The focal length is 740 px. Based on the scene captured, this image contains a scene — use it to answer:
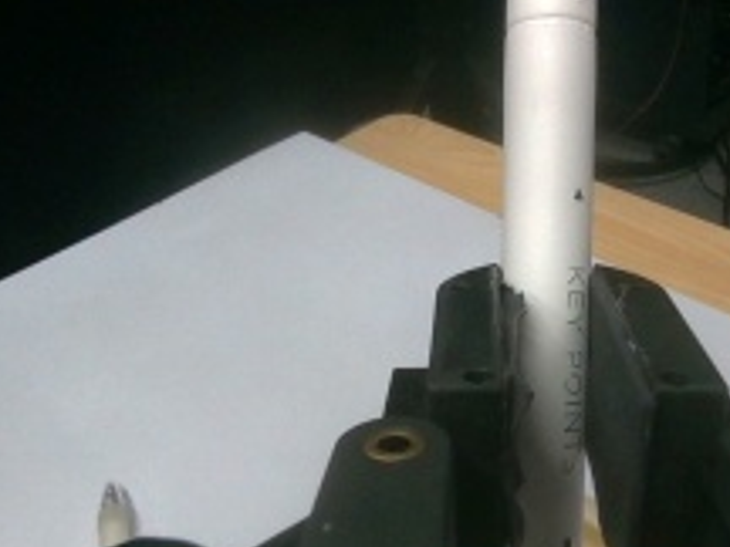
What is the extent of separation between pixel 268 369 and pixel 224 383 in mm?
22

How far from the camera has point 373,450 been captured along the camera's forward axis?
68 millimetres

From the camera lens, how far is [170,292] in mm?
445

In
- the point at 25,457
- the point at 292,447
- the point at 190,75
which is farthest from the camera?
the point at 190,75

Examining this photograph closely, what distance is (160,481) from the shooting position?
33.2 centimetres

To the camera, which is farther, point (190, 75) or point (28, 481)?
point (190, 75)

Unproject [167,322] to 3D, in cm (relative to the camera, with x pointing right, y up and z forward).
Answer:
(-10.7, -2.7, 42.2)

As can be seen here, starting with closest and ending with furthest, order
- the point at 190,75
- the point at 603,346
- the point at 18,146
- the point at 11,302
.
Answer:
1. the point at 603,346
2. the point at 11,302
3. the point at 18,146
4. the point at 190,75

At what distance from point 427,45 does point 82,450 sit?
1372 millimetres

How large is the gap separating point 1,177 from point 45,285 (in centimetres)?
27.3

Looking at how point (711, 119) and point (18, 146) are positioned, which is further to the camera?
point (711, 119)

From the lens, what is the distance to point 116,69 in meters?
0.782

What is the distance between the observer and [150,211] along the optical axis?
1.717 feet

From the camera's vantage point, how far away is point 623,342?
73mm

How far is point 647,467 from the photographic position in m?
0.070

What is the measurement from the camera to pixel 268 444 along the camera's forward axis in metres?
0.338

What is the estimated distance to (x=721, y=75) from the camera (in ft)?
5.158

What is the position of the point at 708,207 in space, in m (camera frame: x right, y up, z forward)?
(0.740, 0.144, 1.501)

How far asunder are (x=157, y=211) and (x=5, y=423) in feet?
0.613

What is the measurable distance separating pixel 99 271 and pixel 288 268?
12.0cm

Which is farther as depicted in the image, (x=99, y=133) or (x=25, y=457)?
(x=99, y=133)

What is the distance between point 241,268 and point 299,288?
0.148 ft

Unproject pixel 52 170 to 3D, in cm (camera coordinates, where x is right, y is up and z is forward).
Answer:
(-28.8, 9.6, 73.6)
